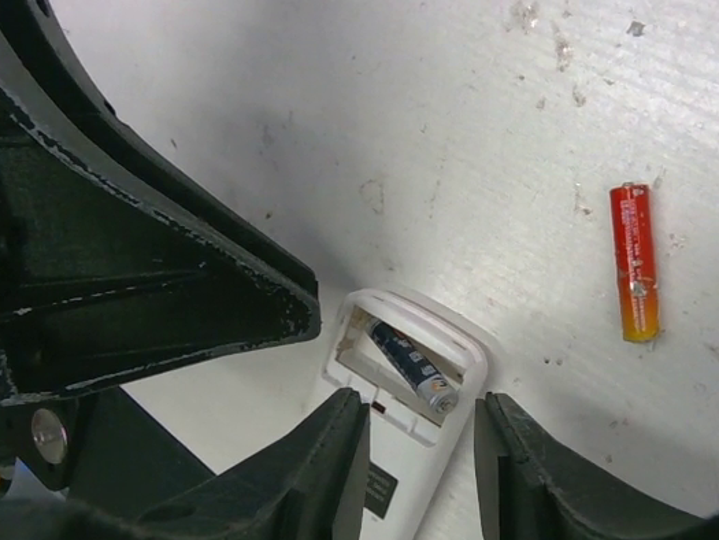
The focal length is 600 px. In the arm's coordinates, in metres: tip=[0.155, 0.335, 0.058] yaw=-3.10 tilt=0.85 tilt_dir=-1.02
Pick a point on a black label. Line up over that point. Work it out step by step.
Black label: pixel (382, 483)
Where the gripper would land: (489, 367)
Gap right in the picture: about -0.033 m
Gap up in the picture: about -0.041 m
Picture right, in the arm's axes = (cos(yaw), sin(yaw)) = (cos(-3.10), sin(-3.10)) = (-0.999, -0.042)
Picture up, in the arm's axes = (-sin(yaw), cos(yaw)) = (0.042, -0.999)
Move = gap right * picture right + gap up * picture up = -0.033 * (-0.999, -0.042) + (-0.041) * (0.042, -0.999) = (0.031, 0.042) m
Target = tip + move = (0.155, 0.335) + (0.031, 0.042) = (0.186, 0.377) m
Length of the move = sqrt(0.031^2 + 0.042^2) = 0.052 m
Lined up to begin with (within 0.02 m)? 0.052 >= 0.02, so no
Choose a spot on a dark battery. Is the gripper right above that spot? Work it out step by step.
Dark battery: pixel (414, 366)
Where the gripper would land: (489, 367)
Gap right in the picture: about -0.020 m
Gap up in the picture: about 0.001 m
Picture right, in the arm's axes = (cos(yaw), sin(yaw)) = (cos(-3.10), sin(-3.10)) = (-0.999, -0.042)
Picture up, in the arm's axes = (-sin(yaw), cos(yaw)) = (0.042, -0.999)
Move = gap right * picture right + gap up * picture up = -0.020 * (-0.999, -0.042) + 0.001 * (0.042, -0.999) = (0.020, 0.000) m
Target = tip + move = (0.155, 0.335) + (0.020, 0.000) = (0.175, 0.335) m
Length of the move = sqrt(0.020^2 + 0.000^2) = 0.02000 m
Lined up (within 0.02 m)? 0.02000 >= 0.02, so no
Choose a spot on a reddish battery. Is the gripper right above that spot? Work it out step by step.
Reddish battery: pixel (632, 195)
Where the gripper would land: (489, 367)
Gap right in the picture: about 0.040 m
Gap up in the picture: about 0.052 m
Picture right, in the arm's axes = (cos(yaw), sin(yaw)) = (cos(-3.10), sin(-3.10)) = (-0.999, -0.042)
Picture up, in the arm's axes = (-sin(yaw), cos(yaw)) = (0.042, -0.999)
Move = gap right * picture right + gap up * picture up = 0.040 * (-0.999, -0.042) + 0.052 * (0.042, -0.999) = (-0.038, -0.054) m
Target = tip + move = (0.155, 0.335) + (-0.038, -0.054) = (0.117, 0.281) m
Length of the move = sqrt((-0.038)^2 + (-0.054)^2) = 0.066 m
Lined up (within 0.02 m)? 0.066 >= 0.02, so no
